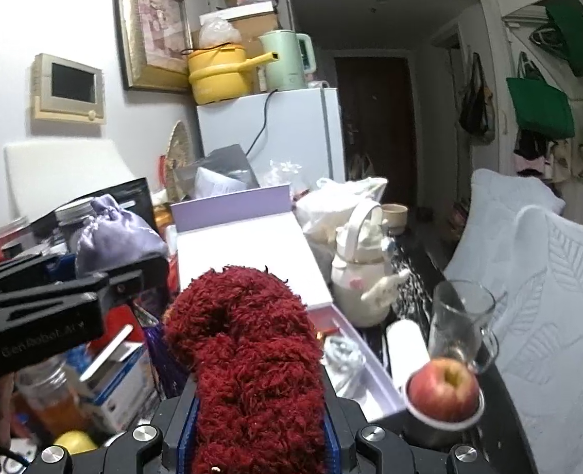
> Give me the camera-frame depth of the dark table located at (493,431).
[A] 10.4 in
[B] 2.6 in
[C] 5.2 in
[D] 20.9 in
[A] 10.4 in
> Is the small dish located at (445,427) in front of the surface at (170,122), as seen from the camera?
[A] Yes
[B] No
[A] Yes
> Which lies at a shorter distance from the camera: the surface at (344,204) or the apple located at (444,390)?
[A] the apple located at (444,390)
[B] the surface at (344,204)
[A] the apple located at (444,390)
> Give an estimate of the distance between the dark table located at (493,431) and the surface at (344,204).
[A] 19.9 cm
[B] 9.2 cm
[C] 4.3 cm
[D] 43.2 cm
[D] 43.2 cm
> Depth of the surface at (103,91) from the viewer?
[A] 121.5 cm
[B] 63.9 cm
[B] 63.9 cm
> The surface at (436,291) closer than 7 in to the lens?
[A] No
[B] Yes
[A] No
